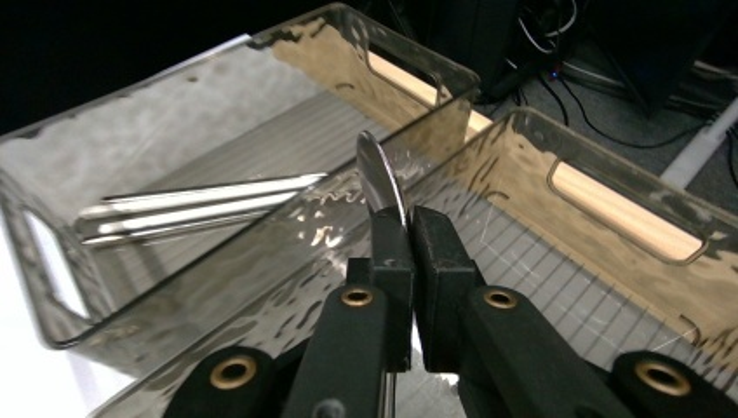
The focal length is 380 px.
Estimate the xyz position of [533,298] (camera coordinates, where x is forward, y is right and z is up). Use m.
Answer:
(0.229, 0.100, -0.054)

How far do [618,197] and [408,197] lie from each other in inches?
5.06

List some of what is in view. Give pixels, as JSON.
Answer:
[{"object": "thin metal utensil", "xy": [378, 178]}]

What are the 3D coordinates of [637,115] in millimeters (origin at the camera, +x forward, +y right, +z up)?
(1306, 937, 325)

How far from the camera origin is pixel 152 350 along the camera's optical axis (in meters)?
0.18

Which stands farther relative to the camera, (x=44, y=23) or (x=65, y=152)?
(x=44, y=23)

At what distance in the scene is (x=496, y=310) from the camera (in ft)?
0.21

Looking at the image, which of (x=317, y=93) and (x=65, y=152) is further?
(x=317, y=93)

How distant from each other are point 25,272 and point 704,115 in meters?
1.74

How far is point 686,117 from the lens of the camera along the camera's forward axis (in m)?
1.29

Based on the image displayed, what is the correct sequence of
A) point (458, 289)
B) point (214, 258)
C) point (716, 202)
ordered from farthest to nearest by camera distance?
point (716, 202) → point (214, 258) → point (458, 289)

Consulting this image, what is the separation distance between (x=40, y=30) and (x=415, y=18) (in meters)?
1.14

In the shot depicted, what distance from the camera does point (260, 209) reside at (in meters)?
0.28

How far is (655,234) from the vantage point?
0.20m

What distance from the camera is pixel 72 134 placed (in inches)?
9.35

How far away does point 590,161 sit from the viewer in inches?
8.20

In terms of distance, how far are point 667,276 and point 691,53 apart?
1122 mm

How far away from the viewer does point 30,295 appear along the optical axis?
158 millimetres
